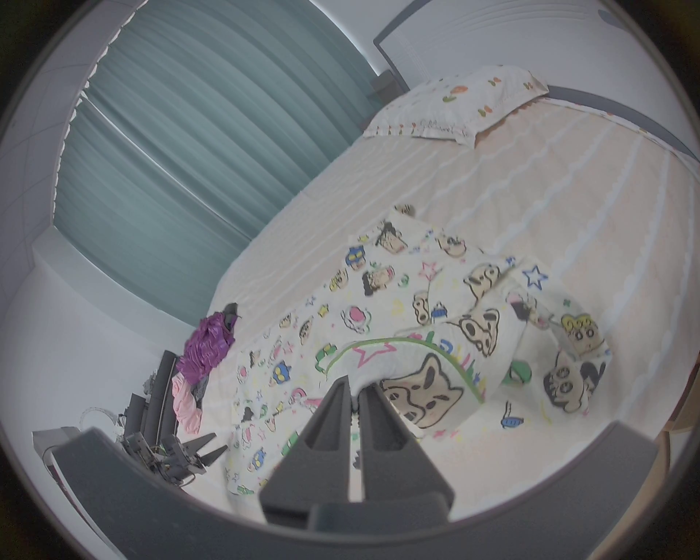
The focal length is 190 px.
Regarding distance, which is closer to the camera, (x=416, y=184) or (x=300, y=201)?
(x=416, y=184)

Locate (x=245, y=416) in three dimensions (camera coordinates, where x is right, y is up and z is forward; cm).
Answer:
(-21.6, -28.3, 30.7)

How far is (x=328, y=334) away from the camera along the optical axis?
1.000 feet

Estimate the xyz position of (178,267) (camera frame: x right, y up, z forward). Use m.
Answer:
(-1.729, 0.131, 1.484)

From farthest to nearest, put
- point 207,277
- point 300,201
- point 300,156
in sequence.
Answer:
point 207,277 → point 300,156 → point 300,201

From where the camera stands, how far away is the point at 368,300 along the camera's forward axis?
0.934ft

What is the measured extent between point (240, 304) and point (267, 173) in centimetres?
107.4

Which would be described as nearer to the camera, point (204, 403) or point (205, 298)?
point (204, 403)

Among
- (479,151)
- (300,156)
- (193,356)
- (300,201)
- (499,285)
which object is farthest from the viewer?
(300,156)

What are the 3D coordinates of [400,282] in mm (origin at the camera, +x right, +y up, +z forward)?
(71, -3, 262)

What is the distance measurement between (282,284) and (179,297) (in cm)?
210.2

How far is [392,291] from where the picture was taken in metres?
0.264

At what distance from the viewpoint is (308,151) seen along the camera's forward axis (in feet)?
4.001

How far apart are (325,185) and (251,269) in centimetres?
53.2

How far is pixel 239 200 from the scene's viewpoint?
1.310m

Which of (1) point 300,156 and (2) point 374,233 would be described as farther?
(1) point 300,156

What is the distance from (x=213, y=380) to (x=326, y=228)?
0.647 metres

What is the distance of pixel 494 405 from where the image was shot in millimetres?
115

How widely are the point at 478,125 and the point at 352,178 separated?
44.4 centimetres

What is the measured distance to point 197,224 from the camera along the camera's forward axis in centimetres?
131.3

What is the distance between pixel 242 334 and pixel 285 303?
0.229m

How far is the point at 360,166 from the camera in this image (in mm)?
656

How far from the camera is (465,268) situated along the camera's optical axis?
191 mm
